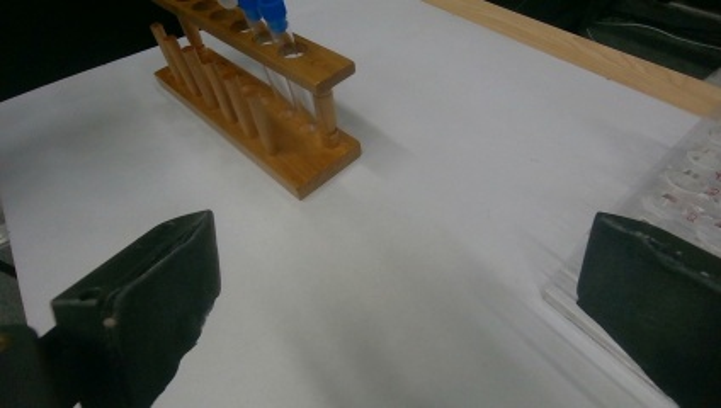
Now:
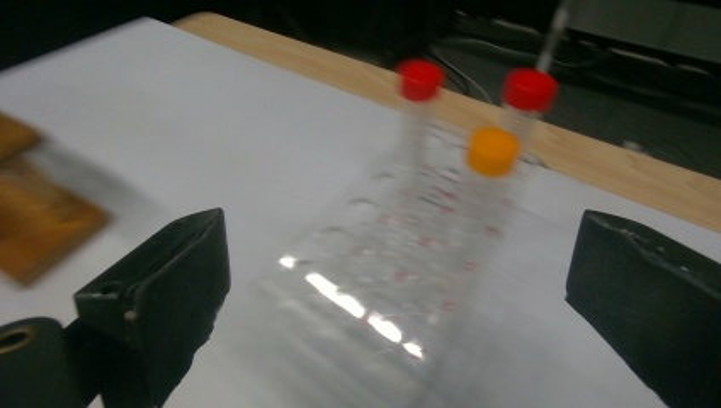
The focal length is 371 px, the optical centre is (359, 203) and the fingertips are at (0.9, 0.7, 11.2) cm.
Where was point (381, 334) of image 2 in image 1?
out of view
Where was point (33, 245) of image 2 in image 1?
[309, 163]
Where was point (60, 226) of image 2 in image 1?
[325, 150]
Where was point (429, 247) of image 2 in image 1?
out of view
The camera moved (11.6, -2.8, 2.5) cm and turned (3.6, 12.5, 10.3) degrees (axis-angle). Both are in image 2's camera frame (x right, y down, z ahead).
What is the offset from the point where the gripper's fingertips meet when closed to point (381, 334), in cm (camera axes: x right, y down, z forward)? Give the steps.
Match in image 1: out of view, so can't triangulate
Depth ≈ 14.9 cm
Right of the camera = (x − centre x) × depth ÷ focal length = (381 − 359) × 14.9 ÷ 371 = 0.9 cm
Down from the camera = (y − centre y) × depth ÷ focal length = (334 − 203) × 14.9 ÷ 371 = 5.3 cm
From the fingertips = (right, down, depth) − fingertips = (0.9, 5.3, 14.9) − (0.9, 0.7, 11.2) = (0.0, 4.6, 3.7) cm
Between the fingers? no
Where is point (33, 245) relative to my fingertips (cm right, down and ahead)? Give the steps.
Match in image 1: (309, 163)
Lens distortion: small
With the camera's turn undone = (309, 163) rotated by (-3.6, -12.5, -10.3) degrees = (219, 202)
Shift in x = 219 − 33 = 186 px
Pixels from centre = 219 − 359 = -140 px
Depth = (focal length × move right − pixels from centre × move ahead) ÷ shift = (371 × 11.6 − (-140) × 2.5) ÷ 186 = (4303.6 − (-350)) ÷ 186 = 4653.6 ÷ 186 = 25.0 cm
Right of the camera ≈ -22.3 cm
Down from the camera ≈ 2.9 cm
From the fingertips = (right, down, depth) − fingertips = (-22.3, 2.9, 25.0) − (0.9, 0.7, 11.2) = (-23.2, 2.2, 13.8) cm
Between the fingers? no
